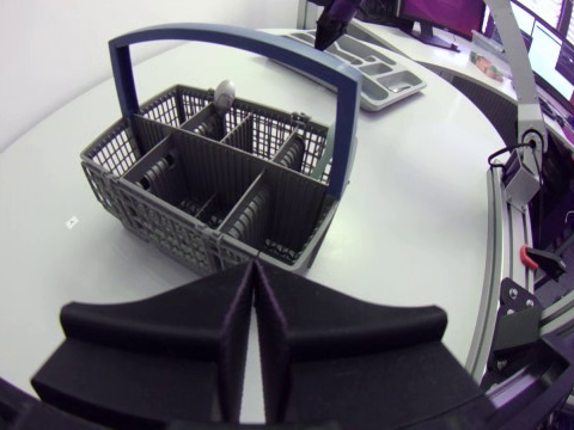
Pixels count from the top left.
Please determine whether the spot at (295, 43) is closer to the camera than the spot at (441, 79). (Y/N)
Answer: Y.
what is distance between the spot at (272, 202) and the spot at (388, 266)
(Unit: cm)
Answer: 16.5 cm.
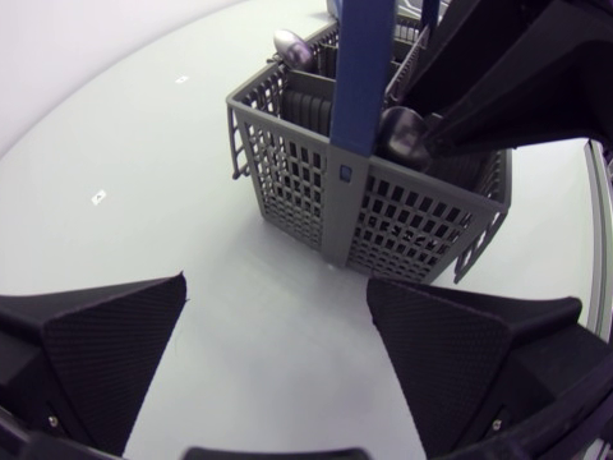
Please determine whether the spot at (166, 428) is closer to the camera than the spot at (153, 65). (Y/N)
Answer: Y.
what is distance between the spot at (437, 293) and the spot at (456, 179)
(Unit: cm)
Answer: 11.3 cm.
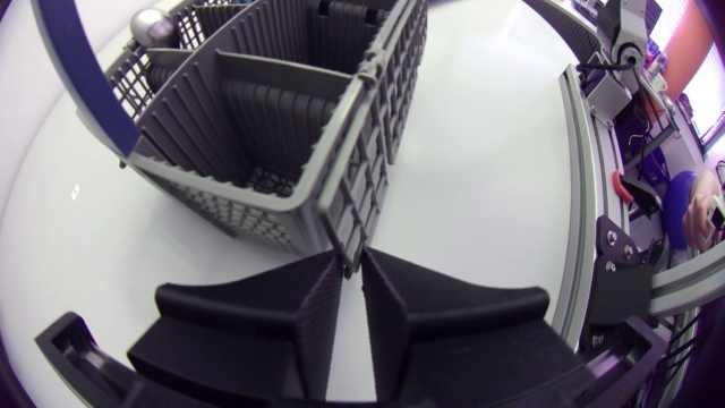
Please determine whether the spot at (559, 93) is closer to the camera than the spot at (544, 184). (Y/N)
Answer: N.
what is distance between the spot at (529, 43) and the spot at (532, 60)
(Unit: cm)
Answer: 6.7 cm.
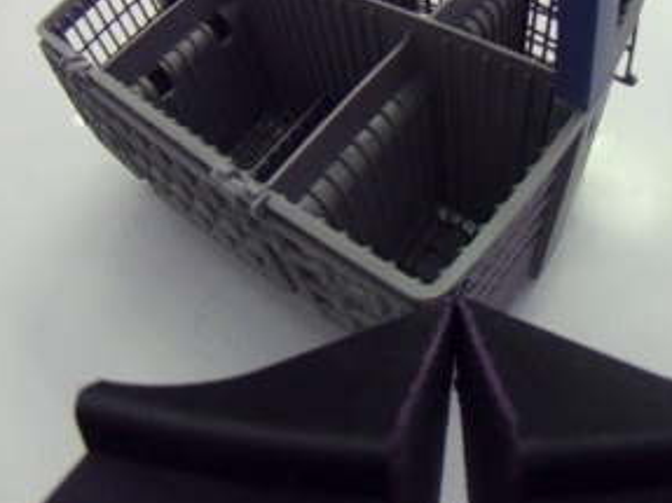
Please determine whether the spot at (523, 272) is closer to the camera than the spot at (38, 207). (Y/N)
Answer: Y.
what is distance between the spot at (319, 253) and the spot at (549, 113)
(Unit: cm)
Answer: 9.0 cm.
